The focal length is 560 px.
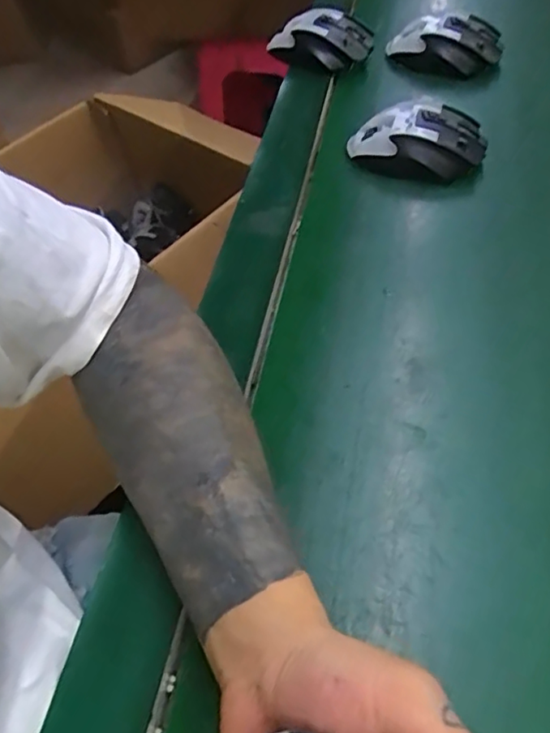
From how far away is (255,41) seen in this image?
122.5 cm

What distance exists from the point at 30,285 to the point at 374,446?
0.208 meters

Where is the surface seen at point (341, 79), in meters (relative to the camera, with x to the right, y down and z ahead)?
(0.070, -0.298, 0.585)

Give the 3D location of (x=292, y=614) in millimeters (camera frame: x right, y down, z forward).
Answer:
(7, 99, 227)

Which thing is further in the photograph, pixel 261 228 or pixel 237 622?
pixel 261 228

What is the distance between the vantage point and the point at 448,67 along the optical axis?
1.855ft

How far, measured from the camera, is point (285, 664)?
0.696 ft

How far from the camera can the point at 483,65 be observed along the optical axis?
56.3 centimetres

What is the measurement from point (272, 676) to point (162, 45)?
62.93 inches

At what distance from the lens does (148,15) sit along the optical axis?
1.435 meters

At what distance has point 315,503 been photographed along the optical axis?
1.061ft

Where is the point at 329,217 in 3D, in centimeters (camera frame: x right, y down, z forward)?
(5.0, -13.5, 51.3)

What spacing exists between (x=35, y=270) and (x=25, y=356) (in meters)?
0.055

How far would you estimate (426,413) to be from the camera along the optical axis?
35.4 centimetres

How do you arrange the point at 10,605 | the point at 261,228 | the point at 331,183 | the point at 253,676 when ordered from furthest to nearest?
the point at 331,183 → the point at 261,228 → the point at 10,605 → the point at 253,676

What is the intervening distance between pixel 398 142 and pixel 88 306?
0.309 meters

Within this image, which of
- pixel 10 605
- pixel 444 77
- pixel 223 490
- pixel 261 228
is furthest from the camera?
pixel 444 77

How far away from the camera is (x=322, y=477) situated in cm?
33.2

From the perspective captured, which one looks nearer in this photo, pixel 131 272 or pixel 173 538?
pixel 173 538

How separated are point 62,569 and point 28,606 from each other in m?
0.044

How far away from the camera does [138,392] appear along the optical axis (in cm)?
29.0

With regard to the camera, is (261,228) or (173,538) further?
(261,228)

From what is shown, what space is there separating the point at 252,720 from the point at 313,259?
37.4 centimetres
